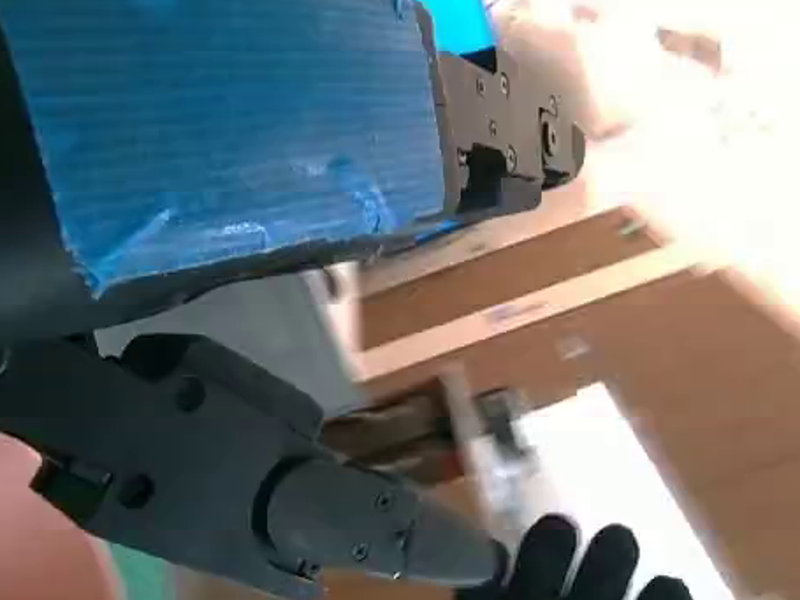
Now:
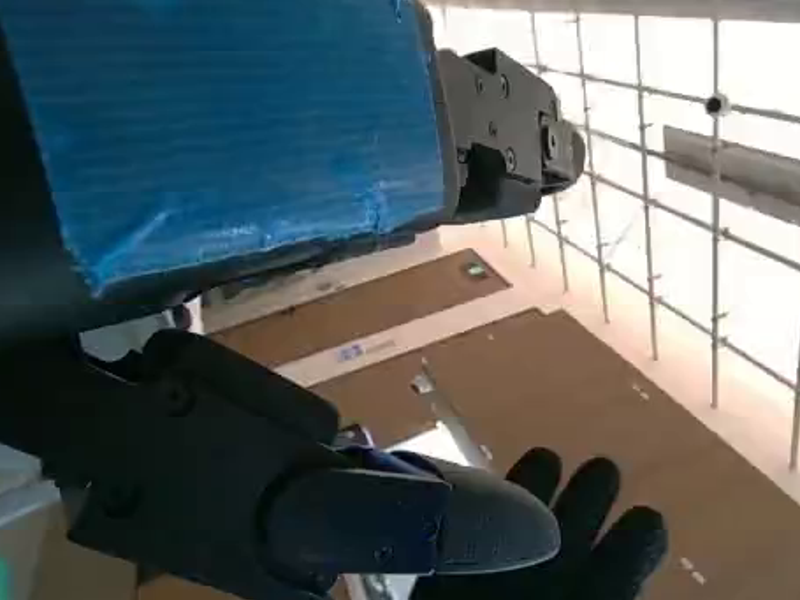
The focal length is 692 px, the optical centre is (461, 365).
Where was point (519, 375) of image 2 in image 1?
[670, 340]
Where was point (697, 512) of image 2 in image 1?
out of view
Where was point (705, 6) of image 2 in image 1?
out of view
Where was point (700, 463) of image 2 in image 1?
out of view
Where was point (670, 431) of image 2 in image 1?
out of view
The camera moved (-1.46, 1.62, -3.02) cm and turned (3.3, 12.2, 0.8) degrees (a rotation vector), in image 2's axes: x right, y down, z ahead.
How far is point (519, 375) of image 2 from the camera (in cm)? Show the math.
Same point in image 1: (670, 340)
Lens distortion: small
With the camera's turn undone = (670, 340) rotated by (-3.3, -12.2, -0.8) degrees = (517, 378)
Parallax in y = 378 - 375 = 3 px, too small to triangulate
Depth ≈ 354.3 cm
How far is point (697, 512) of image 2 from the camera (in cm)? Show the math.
Same point in image 1: out of view, so can't triangulate
Depth ≈ 261.7 cm
